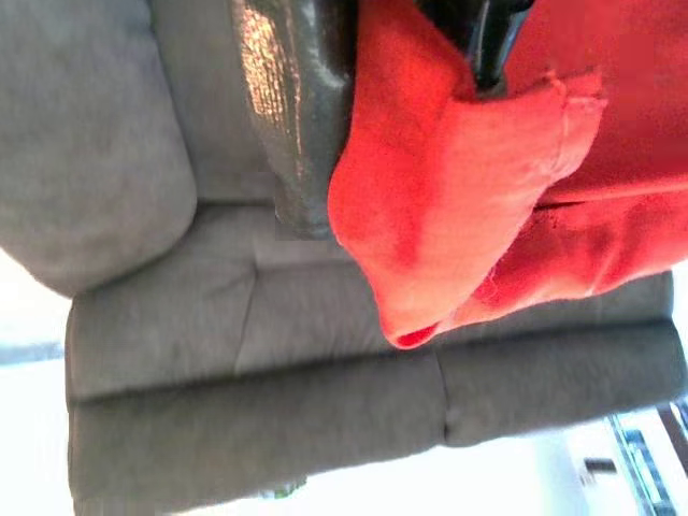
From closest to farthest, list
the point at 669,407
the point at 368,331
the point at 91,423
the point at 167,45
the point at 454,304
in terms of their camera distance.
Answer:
the point at 454,304
the point at 167,45
the point at 91,423
the point at 368,331
the point at 669,407

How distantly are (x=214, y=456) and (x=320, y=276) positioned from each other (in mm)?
374

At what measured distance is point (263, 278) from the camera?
0.82 meters

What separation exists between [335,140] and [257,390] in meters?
0.80

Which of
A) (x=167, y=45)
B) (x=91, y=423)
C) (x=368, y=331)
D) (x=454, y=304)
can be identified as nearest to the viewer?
(x=454, y=304)

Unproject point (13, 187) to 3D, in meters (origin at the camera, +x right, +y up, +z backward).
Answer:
(-0.374, 0.079, -0.472)

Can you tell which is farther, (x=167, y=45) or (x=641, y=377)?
(x=641, y=377)

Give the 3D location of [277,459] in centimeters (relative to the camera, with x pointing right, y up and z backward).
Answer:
(-12.4, -36.8, -77.1)

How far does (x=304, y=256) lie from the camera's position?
84.1 centimetres

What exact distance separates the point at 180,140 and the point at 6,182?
209 millimetres

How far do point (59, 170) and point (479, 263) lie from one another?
54.5cm

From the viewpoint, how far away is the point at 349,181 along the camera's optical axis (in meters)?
0.06

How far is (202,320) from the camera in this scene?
772 mm

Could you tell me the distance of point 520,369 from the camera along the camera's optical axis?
3.018 feet

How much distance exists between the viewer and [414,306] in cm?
6.7

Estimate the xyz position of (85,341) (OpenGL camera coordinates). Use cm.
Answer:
(-45.5, -14.6, -73.6)

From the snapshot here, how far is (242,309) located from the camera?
0.80 metres

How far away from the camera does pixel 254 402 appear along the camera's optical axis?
0.78 m

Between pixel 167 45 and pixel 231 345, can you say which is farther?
pixel 231 345

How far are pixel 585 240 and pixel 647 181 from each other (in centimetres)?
2.0

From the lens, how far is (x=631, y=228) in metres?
0.10

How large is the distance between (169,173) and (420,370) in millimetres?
619

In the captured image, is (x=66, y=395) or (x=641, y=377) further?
(x=641, y=377)
